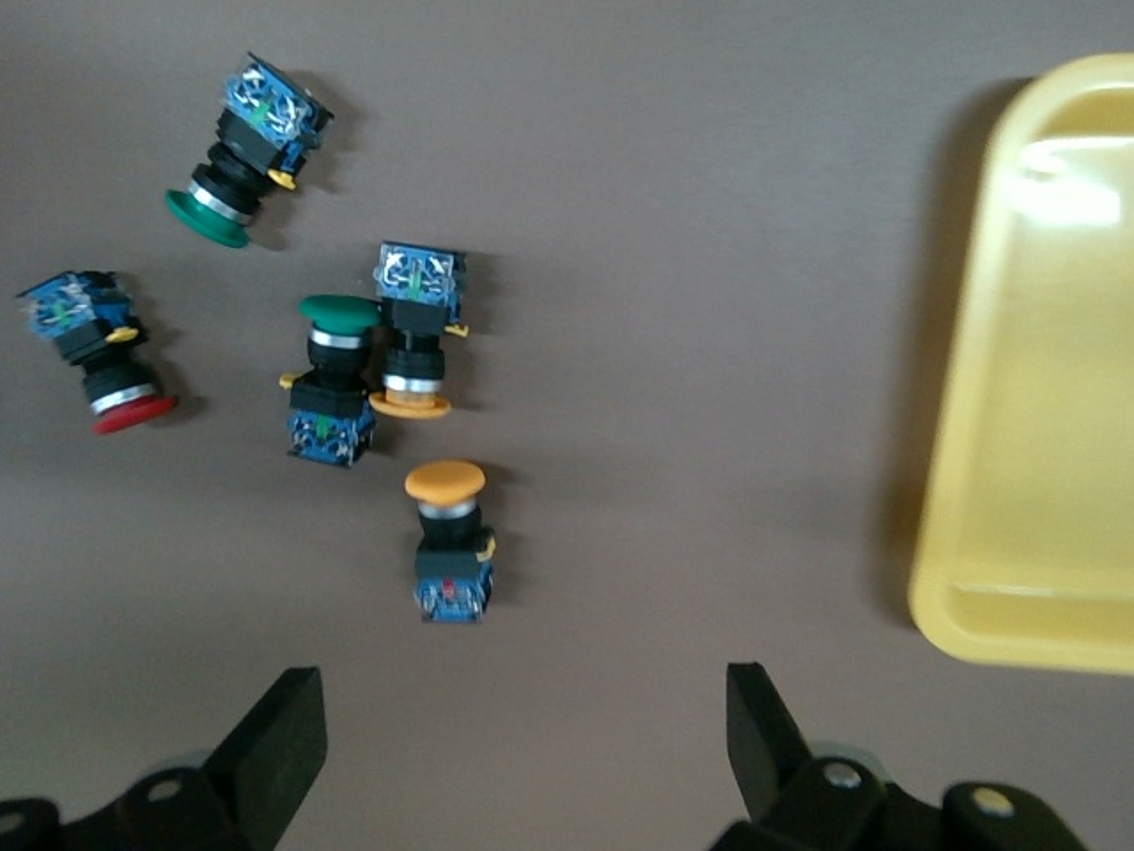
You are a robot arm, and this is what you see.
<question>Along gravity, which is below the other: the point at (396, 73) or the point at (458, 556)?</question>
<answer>The point at (396, 73).</answer>
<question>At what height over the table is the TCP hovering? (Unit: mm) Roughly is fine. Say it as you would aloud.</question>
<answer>One hundred ninety-one millimetres.</answer>
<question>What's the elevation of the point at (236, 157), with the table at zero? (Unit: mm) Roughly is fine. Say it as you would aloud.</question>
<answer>Twenty-eight millimetres.</answer>
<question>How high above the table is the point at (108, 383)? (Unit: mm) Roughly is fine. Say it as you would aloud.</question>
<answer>Twenty-seven millimetres.</answer>
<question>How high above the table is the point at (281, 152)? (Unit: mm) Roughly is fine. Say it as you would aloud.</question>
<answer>Twenty-six millimetres.</answer>
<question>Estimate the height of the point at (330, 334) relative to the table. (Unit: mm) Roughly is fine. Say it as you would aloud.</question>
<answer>Thirty-two millimetres.</answer>
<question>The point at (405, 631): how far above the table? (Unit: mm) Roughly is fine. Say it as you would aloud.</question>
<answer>Zero millimetres.</answer>
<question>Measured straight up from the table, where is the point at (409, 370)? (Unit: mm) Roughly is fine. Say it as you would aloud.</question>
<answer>Thirty-one millimetres.</answer>
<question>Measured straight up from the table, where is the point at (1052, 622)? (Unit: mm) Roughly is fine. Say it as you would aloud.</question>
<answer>Sixteen millimetres.</answer>
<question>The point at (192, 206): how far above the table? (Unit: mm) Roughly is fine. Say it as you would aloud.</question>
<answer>Thirty-two millimetres.</answer>
